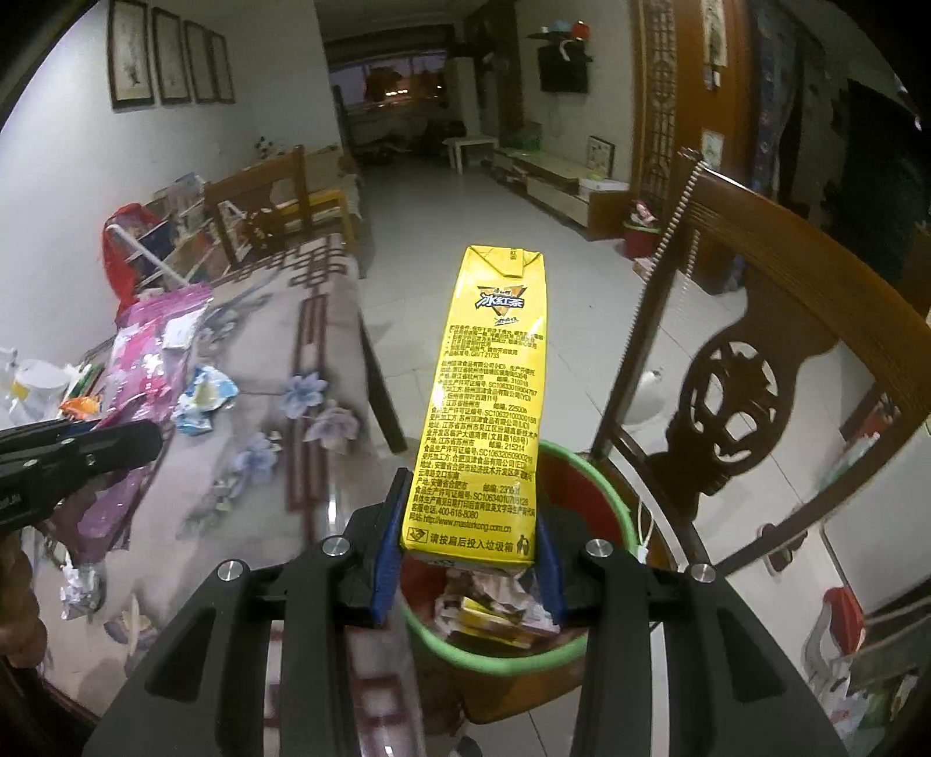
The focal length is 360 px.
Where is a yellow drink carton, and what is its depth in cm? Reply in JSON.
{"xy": [483, 401], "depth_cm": 11.2}
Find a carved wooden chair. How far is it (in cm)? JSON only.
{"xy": [750, 374], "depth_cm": 32.5}
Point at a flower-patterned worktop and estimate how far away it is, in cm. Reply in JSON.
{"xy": [303, 396], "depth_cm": 35.8}
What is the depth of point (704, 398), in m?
0.404
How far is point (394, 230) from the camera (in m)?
2.638
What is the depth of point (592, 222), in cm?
216.1
